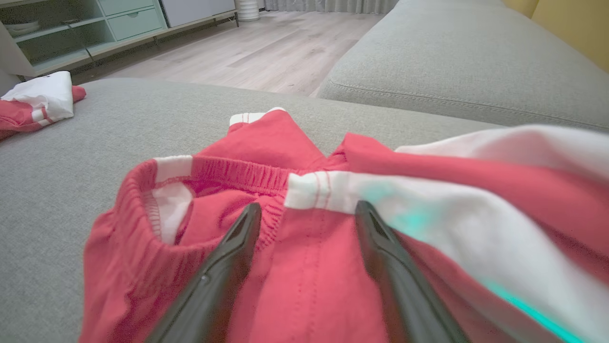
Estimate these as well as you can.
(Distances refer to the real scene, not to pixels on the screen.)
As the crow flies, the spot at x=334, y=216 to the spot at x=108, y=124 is 28.2 cm.
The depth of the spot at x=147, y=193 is 11.1 cm.
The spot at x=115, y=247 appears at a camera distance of 9.1 cm.
